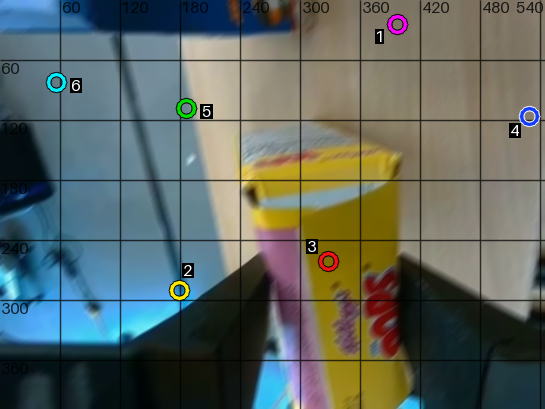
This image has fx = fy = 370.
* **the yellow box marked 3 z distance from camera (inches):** 3.3
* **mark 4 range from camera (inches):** 5.6
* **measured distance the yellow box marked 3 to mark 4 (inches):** 4.7
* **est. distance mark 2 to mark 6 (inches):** 51.0
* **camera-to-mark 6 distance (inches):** 79.9
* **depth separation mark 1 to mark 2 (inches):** 78.3
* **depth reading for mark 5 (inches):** 63.1
